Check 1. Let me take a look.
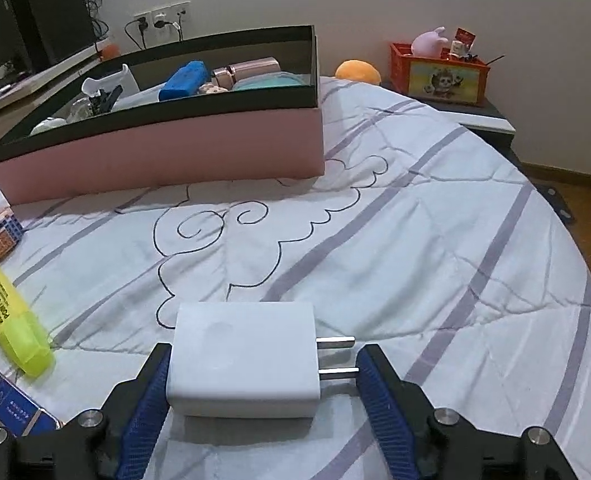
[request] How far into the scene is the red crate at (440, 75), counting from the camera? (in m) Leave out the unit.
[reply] 0.968
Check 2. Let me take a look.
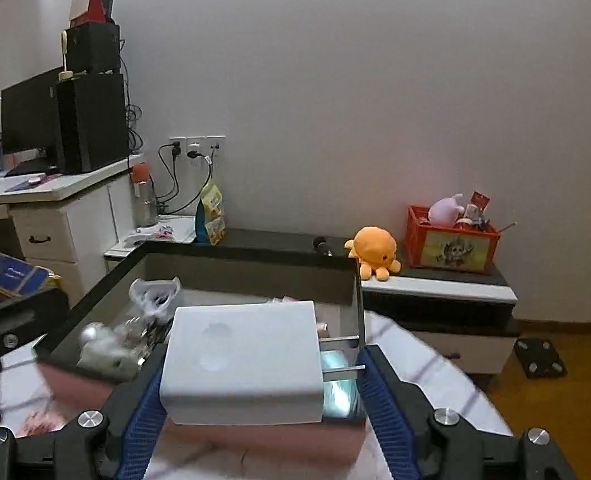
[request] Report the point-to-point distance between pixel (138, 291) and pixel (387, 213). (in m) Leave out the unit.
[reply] 1.127
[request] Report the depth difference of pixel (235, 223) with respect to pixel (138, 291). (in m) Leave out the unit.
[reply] 1.092
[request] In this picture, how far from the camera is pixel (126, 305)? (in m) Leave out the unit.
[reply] 0.373
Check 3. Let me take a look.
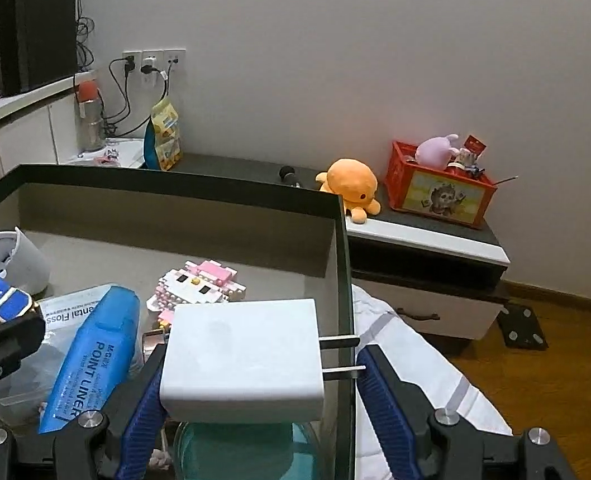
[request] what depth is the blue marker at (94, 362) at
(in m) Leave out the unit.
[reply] 0.105
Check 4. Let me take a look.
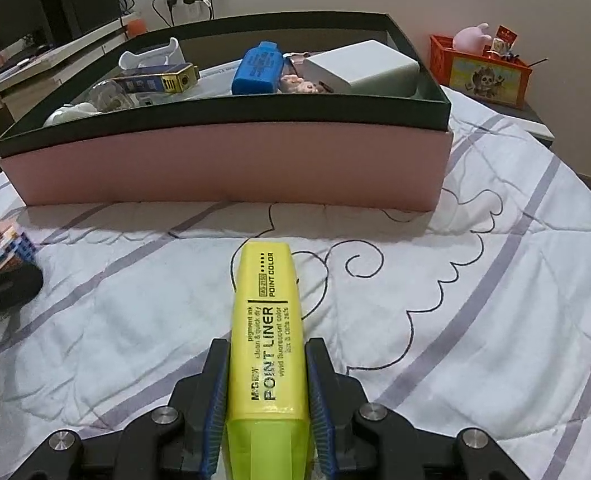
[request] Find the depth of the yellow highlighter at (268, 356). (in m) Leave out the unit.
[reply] 0.102
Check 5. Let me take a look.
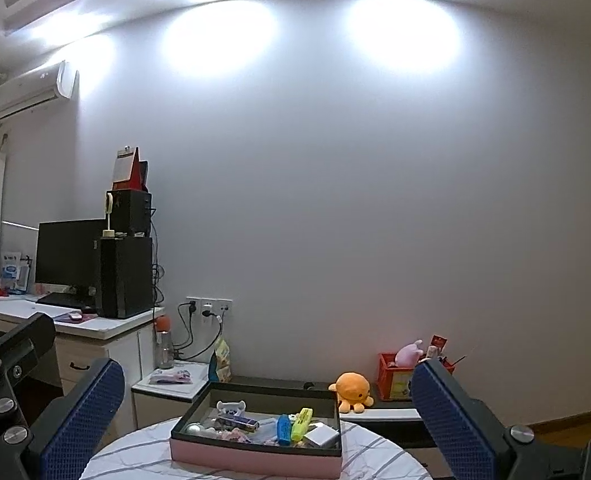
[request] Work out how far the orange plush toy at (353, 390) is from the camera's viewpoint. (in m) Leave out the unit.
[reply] 1.274
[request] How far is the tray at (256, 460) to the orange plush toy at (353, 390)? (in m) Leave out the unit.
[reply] 0.917
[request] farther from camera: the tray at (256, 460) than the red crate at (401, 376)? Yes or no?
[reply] No.
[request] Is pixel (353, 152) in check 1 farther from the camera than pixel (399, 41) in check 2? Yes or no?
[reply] No.
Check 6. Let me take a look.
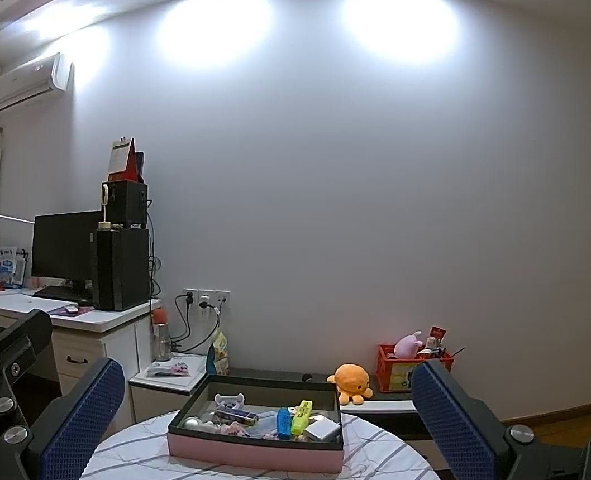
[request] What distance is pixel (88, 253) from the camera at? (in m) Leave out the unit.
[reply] 1.508
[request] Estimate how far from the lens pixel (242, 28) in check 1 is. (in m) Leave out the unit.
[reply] 1.105
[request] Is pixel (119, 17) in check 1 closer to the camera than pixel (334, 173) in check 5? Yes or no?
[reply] Yes.
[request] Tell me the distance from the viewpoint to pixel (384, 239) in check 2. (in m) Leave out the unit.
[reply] 1.067
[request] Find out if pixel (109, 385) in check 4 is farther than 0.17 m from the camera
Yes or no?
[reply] No.
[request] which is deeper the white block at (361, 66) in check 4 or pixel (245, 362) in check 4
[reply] white block at (361, 66) in check 4
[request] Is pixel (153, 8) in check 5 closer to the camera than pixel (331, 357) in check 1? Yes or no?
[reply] No.
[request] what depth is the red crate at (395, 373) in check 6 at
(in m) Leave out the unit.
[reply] 1.348
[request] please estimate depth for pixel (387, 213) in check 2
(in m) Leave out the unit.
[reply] 1.312
